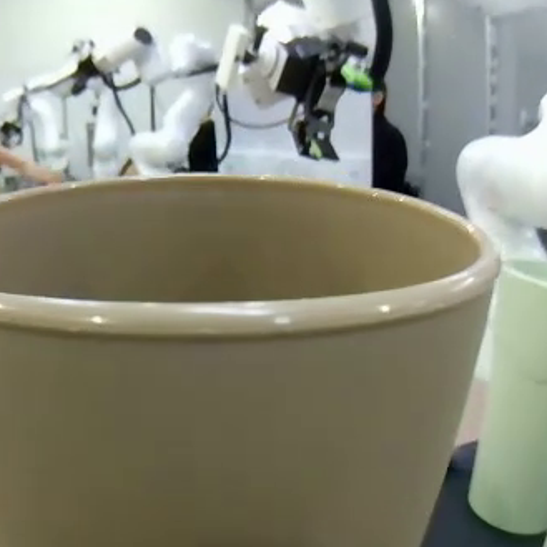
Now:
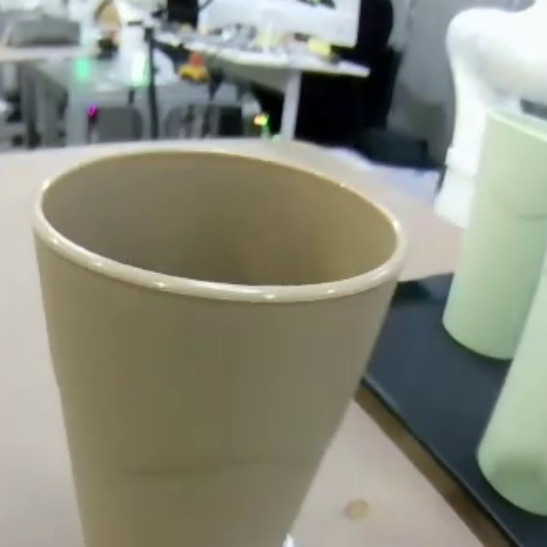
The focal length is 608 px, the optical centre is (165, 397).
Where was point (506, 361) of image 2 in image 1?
[536, 540]
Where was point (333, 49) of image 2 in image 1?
hidden
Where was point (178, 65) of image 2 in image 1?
hidden
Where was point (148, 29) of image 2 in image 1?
hidden
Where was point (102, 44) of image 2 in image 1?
hidden
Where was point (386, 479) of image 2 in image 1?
out of view
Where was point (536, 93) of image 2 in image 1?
out of view
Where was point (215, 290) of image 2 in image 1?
moved
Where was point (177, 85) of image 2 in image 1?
hidden
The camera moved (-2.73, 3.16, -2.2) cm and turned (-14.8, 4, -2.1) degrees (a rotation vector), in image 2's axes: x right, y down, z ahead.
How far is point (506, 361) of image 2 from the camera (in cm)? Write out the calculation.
Same point in image 1: (536, 540)
Lens distortion: too large to triangulate
Estimated depth ≈ 37.4 cm
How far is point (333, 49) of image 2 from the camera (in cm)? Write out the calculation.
Same point in image 1: hidden, so can't triangulate
Estimated depth ≈ 190.9 cm
